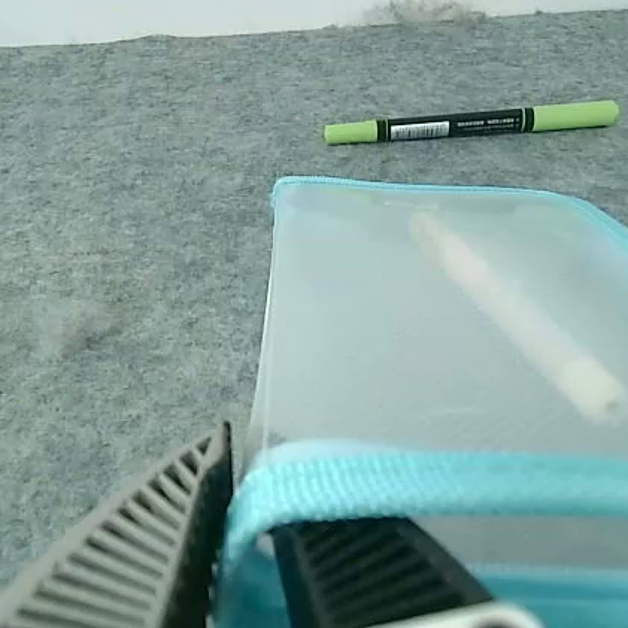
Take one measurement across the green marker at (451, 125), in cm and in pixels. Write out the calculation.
True size ≈ 14.2 cm
Edges: (324, 135), (619, 112)
Size in pixels = √((619 - 324)² + (135 - 112)²) = 296 px
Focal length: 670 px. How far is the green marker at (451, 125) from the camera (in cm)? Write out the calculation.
Distance = focal length × true size / size in pixels = 670 × 14.2 / 296 = 32.1 cm
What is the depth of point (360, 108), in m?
0.351
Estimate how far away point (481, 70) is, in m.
0.368
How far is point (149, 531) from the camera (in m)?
0.097
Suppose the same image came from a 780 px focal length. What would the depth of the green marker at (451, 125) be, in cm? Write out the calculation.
Distance = focal length × true size / size in pixels = 780 × 14.2 / 296 = 37.4 cm
